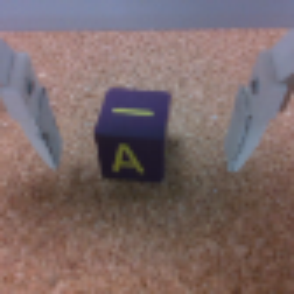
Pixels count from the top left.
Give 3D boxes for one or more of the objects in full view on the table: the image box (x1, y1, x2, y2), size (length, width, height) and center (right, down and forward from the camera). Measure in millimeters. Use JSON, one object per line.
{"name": "purple cube", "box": [94, 88, 172, 182], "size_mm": [35, 34, 35], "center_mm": [-6, -6, 195]}

